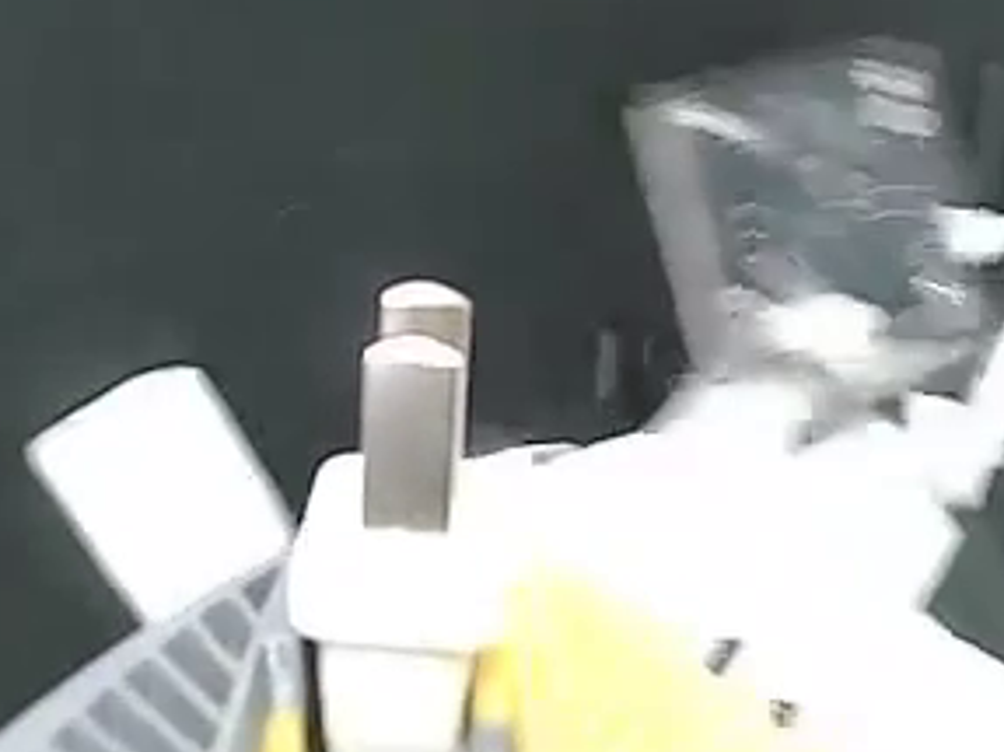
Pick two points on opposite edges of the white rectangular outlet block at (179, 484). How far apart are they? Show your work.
Physical size ≈ 3.8 cm
Opposite edges: (86, 543), (246, 443)
Apparent size = sqrt((246 - 86)^2 + (543 - 443)^2) = 189 px
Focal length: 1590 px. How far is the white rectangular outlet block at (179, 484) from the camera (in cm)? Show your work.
Depth = focal length * physical size / apparent size = 1590 * 3.8 / 189 = 32.0 cm
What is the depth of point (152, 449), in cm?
32.0
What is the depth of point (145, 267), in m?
0.33
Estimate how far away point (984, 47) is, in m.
0.42
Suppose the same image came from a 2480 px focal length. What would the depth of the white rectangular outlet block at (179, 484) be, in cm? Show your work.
Depth = focal length * physical size / apparent size = 2480 * 3.8 / 189 = 49.9 cm
